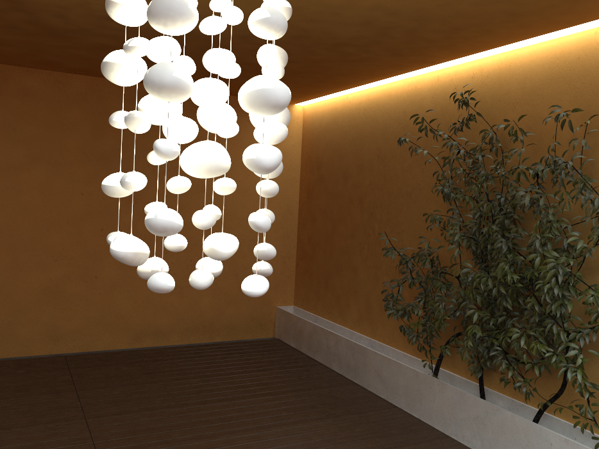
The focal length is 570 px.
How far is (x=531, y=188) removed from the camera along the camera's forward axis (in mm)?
3599

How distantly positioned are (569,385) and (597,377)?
9.0 inches

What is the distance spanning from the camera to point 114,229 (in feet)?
20.9

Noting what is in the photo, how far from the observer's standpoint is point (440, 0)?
3.32m

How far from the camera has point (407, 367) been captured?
4894mm

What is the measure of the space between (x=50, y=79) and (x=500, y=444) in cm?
542

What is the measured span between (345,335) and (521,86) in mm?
3257

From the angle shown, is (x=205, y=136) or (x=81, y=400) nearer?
(x=81, y=400)

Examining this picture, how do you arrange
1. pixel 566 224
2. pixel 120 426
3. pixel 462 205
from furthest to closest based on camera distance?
pixel 462 205, pixel 120 426, pixel 566 224

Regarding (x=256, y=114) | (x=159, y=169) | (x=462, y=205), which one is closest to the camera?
(x=256, y=114)

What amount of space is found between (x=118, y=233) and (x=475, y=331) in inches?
105

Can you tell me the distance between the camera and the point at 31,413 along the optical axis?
450cm

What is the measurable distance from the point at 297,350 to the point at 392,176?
2.44 meters

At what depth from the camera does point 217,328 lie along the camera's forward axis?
275 inches

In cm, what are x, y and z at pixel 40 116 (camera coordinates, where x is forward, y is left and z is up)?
(595, 269, 113)

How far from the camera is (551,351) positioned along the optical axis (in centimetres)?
346

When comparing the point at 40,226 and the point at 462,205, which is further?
the point at 40,226

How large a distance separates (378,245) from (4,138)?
155 inches

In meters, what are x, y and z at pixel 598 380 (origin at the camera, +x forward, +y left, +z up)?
(3.57, -1.89, -0.99)

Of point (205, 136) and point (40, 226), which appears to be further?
point (205, 136)

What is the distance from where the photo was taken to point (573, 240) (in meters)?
3.56

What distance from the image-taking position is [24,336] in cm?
601

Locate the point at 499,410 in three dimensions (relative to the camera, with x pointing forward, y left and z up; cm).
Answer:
(397, -140, -131)
